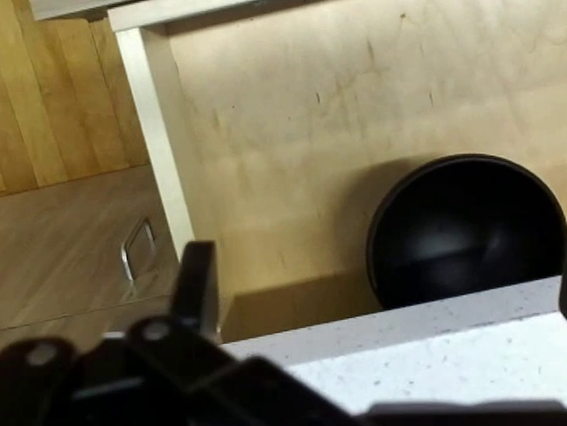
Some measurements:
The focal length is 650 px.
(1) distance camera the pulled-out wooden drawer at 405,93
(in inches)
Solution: 16.6 inches
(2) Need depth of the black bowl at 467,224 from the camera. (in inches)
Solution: 16.3 inches
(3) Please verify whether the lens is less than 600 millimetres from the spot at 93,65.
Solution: no
